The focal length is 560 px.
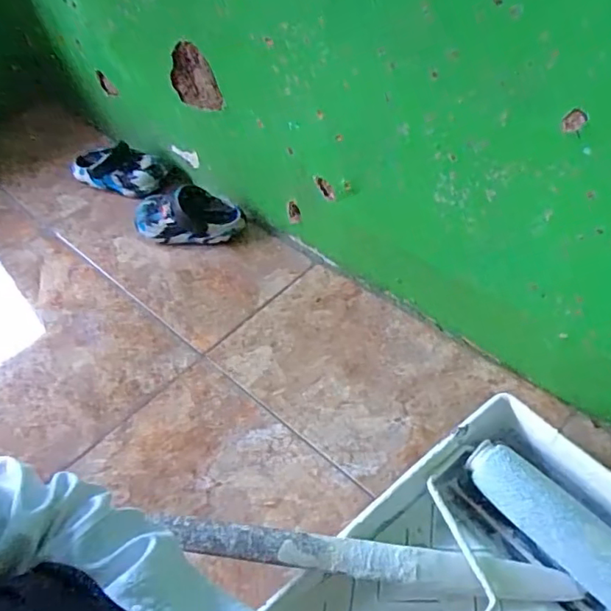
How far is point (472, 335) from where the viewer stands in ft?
2.382

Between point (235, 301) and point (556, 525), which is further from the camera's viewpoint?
point (235, 301)

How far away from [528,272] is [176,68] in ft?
1.927

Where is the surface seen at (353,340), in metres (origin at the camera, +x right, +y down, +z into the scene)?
(0.064, 0.047, 0.754)

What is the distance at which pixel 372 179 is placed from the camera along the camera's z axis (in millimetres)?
684

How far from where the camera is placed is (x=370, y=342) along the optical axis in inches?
29.51

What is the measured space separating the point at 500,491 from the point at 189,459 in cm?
34.3

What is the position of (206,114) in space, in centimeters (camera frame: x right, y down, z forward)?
(-15.1, -29.1, 86.1)

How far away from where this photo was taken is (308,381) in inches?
28.16

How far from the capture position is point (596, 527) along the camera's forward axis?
0.511 metres

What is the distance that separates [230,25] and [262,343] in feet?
1.316

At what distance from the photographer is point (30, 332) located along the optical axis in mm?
1613

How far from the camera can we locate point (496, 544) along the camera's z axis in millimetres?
567

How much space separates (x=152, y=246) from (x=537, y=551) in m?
0.668

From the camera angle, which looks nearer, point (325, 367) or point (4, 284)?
point (325, 367)

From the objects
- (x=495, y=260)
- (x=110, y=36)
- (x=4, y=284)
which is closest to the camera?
(x=495, y=260)

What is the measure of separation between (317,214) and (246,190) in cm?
14.8

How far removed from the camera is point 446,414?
0.671m

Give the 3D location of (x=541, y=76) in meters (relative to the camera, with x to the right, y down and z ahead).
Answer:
(0.194, -0.189, 0.465)

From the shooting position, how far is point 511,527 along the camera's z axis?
574 millimetres

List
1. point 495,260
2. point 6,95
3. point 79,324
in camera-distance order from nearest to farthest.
1. point 495,260
2. point 79,324
3. point 6,95

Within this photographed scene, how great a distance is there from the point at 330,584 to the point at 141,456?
27.0cm
